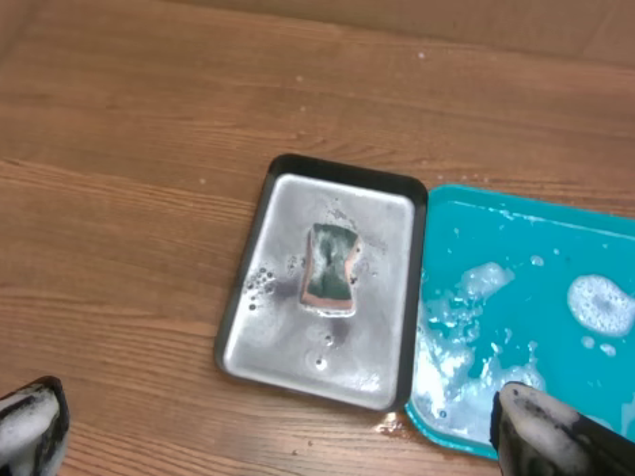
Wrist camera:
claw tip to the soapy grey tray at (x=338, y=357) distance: 14.1 inches
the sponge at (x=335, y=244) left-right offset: right 2.3 inches
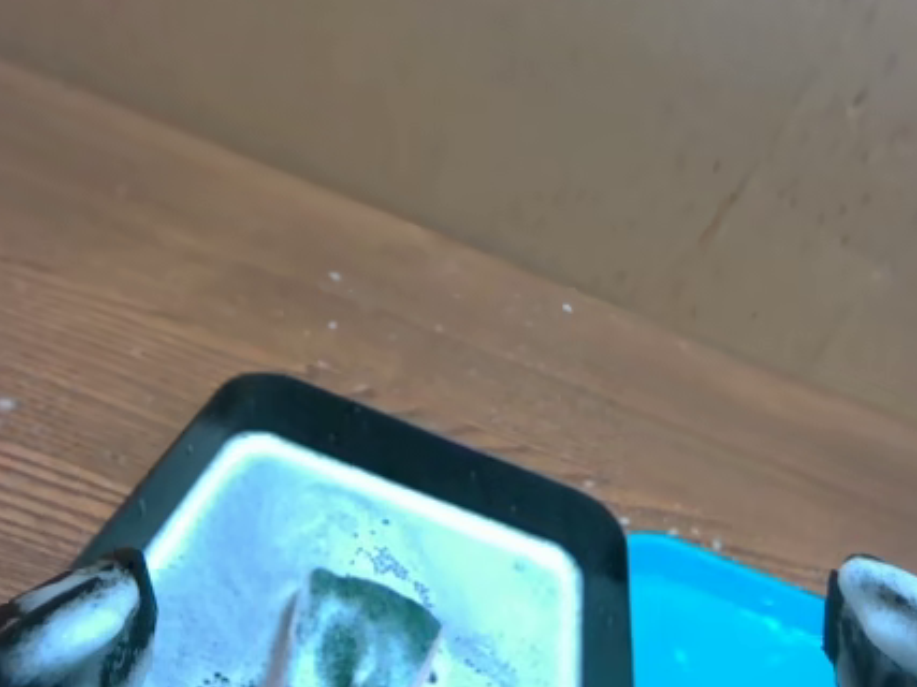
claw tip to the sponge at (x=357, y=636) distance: 6.2 inches
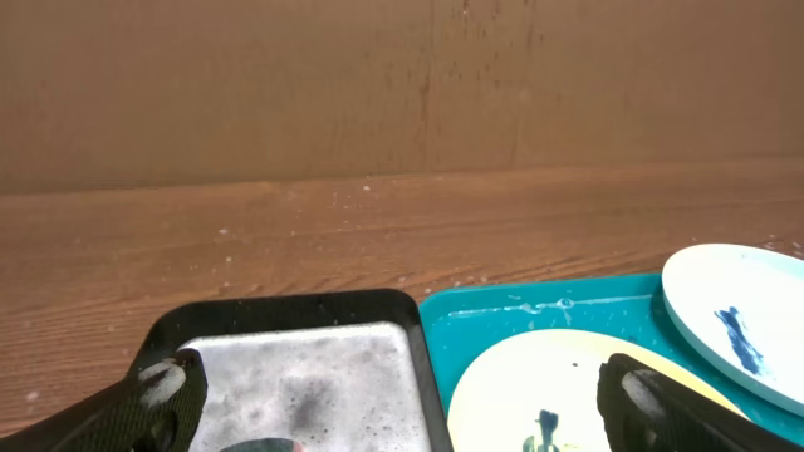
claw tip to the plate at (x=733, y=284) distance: 16.3 inches
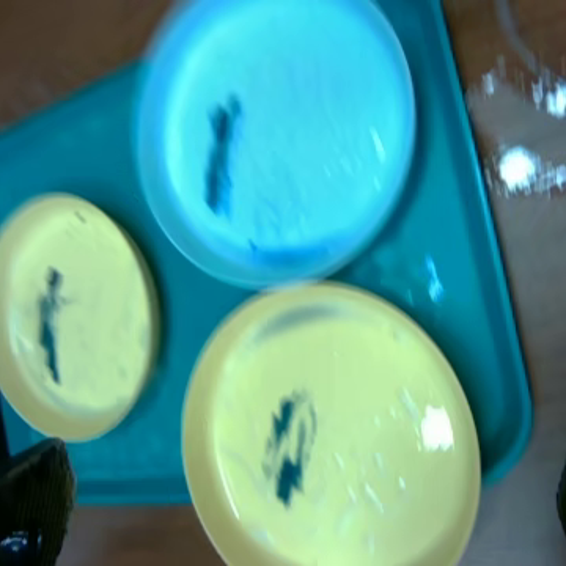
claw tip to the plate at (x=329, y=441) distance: 8.5 inches
